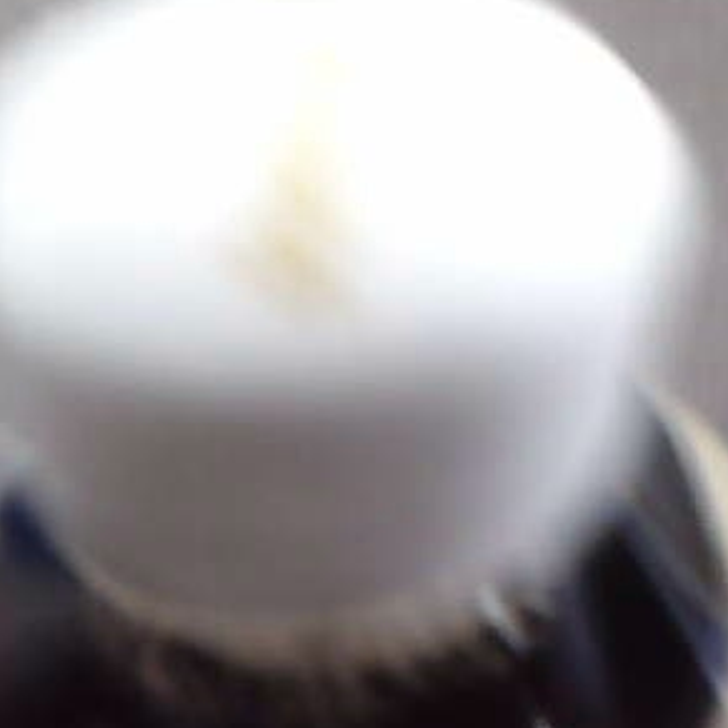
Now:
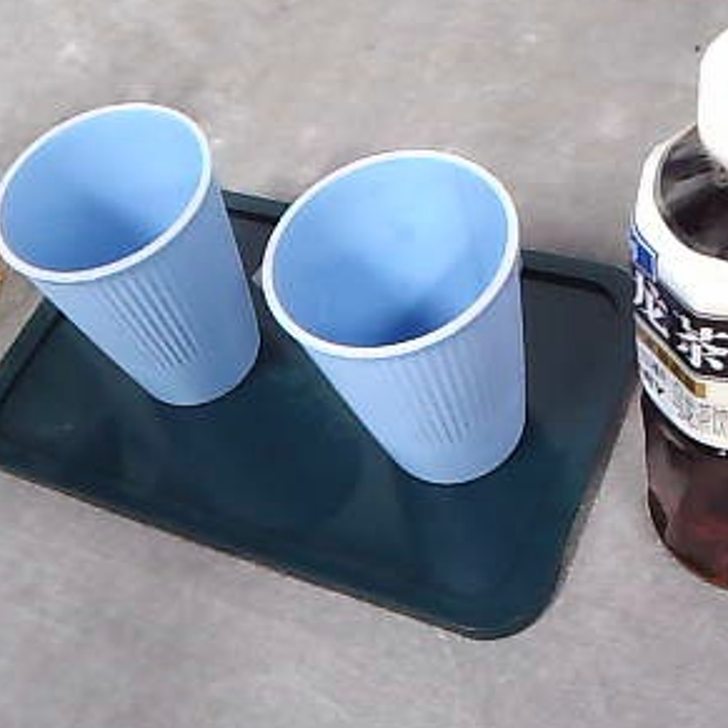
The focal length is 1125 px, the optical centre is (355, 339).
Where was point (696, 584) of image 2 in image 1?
out of view
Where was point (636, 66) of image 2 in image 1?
hidden
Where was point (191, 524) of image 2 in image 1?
out of view
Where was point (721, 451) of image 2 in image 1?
out of view
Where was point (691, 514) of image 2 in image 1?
out of view
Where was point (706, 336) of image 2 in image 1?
out of view
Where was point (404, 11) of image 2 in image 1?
out of view
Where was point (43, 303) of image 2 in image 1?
out of view
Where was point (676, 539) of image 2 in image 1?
out of view
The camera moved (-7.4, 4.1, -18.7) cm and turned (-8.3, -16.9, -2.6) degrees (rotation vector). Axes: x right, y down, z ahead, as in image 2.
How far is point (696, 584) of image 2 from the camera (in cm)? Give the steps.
Match in image 1: out of view, so can't triangulate
Depth by eye ~ 38.3 cm
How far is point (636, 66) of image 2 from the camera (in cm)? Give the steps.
Match in image 1: hidden, so can't triangulate
Depth by eye ~ 52.3 cm
